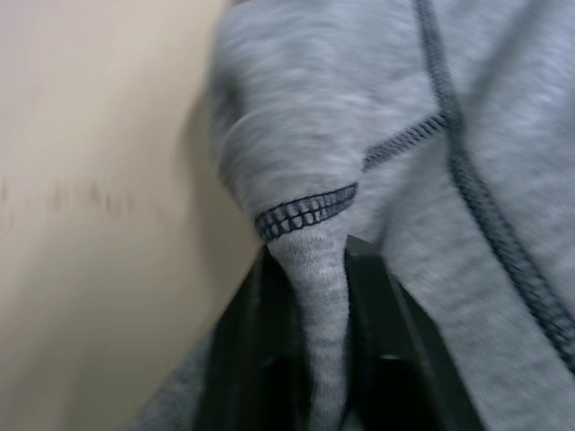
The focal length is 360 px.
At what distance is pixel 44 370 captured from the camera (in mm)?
96

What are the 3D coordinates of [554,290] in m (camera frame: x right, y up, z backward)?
(0.057, -0.016, -0.073)

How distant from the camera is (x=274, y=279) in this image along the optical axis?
0.211 feet

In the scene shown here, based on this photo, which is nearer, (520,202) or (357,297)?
(357,297)

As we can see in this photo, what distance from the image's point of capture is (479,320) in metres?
0.076

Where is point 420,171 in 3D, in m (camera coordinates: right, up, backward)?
(0.037, 0.012, -0.094)

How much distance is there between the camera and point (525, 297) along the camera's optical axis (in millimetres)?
75

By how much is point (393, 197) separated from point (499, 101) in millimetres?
40

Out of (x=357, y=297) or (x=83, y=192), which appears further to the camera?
(x=83, y=192)

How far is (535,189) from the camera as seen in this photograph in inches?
3.28

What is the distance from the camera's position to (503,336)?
0.074 m

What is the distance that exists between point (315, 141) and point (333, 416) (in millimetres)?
53

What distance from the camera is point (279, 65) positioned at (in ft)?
0.273

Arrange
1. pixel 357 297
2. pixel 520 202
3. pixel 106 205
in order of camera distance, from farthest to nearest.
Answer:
pixel 106 205 → pixel 520 202 → pixel 357 297

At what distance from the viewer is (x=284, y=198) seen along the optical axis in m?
0.069

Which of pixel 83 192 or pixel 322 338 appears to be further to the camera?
pixel 83 192

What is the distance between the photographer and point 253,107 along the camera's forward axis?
79mm

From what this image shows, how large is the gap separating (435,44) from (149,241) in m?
0.110

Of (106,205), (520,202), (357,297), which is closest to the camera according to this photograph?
(357,297)

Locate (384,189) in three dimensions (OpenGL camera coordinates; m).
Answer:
(0.027, 0.007, -0.094)

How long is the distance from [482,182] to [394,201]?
21 mm

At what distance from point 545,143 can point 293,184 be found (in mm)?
68
